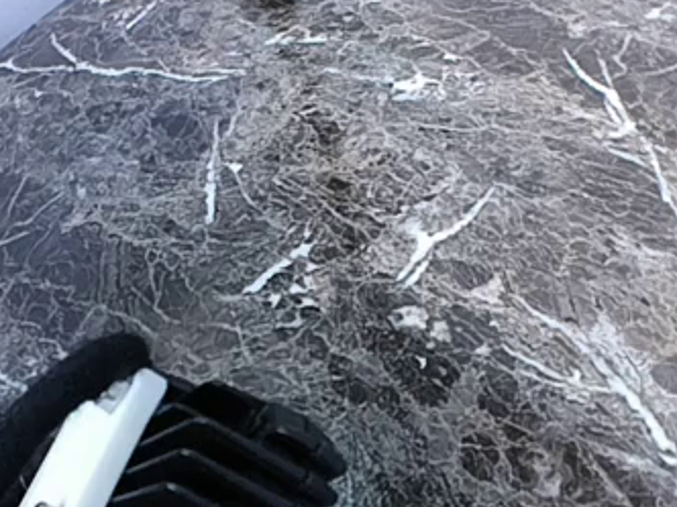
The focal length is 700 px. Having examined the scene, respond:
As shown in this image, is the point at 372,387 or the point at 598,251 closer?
the point at 372,387

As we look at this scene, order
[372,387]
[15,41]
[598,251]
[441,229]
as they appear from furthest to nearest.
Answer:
[15,41], [441,229], [598,251], [372,387]

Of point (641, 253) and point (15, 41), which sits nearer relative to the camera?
point (641, 253)

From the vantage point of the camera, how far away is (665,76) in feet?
1.192

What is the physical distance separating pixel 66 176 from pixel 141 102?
7.3 centimetres

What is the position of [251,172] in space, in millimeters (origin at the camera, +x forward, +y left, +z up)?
(376, 46, 44)

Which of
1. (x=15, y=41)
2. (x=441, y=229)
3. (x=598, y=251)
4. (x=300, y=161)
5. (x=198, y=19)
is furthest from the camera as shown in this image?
(x=15, y=41)

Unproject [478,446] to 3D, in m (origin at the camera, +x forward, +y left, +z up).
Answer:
(0.251, -0.053, -0.071)

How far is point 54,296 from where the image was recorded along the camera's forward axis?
0.349 metres

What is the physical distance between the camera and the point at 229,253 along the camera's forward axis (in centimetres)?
34.1

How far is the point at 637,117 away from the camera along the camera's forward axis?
1.136ft

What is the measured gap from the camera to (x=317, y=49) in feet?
1.452

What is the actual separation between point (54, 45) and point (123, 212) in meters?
0.260

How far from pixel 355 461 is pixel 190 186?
7.50 inches

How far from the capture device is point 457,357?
0.279 m

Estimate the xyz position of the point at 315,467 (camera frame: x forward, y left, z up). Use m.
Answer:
(0.096, 0.003, -0.030)

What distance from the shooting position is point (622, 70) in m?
0.373

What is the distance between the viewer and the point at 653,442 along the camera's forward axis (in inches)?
9.35

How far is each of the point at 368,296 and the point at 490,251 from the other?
5.9cm

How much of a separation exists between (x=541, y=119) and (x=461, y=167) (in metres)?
0.056

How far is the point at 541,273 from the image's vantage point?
0.973 ft

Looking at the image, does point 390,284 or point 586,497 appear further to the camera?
point 390,284

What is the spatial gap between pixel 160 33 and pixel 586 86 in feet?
1.026
